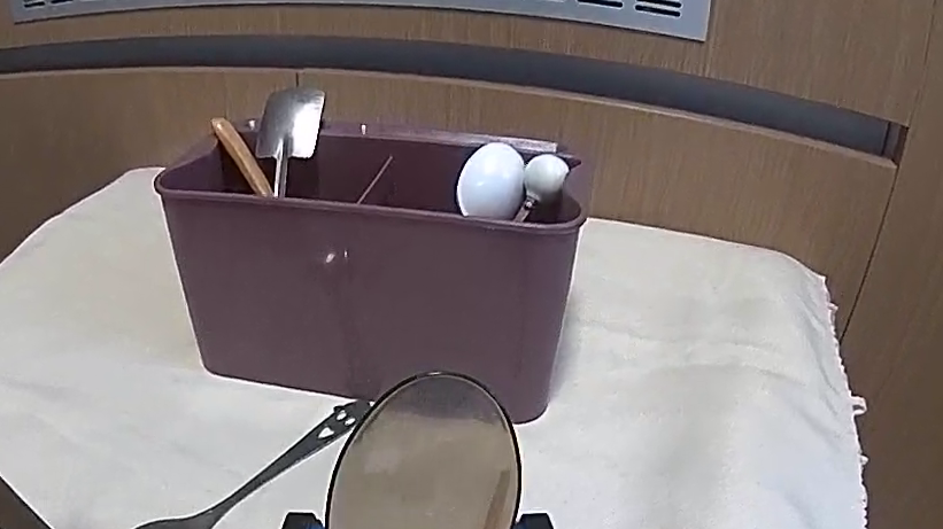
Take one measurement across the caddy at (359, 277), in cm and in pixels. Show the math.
Actual size: about 13.1 cm
Opposite edges: (342, 397), (380, 133)
Size in the image = sqrt((380 - 342)^2 + (397 - 133)^2) = 267 px
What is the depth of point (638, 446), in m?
0.31
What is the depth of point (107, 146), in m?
0.59
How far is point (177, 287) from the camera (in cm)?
42.1
